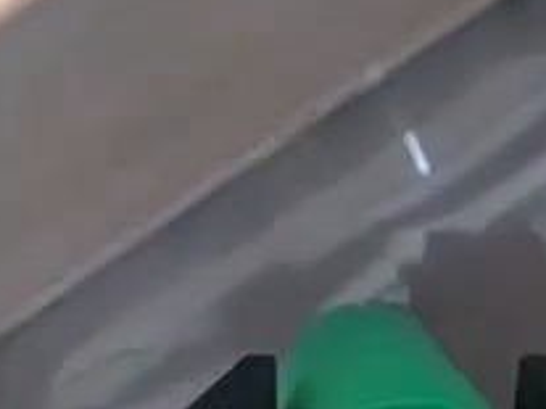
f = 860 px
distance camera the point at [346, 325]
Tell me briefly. Somewhere near 5.6 inches.
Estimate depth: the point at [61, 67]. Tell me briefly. 7.1 inches from the camera.
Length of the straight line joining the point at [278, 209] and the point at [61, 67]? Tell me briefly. Around 2.1 inches.
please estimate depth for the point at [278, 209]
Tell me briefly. Estimated at 6.6 inches.
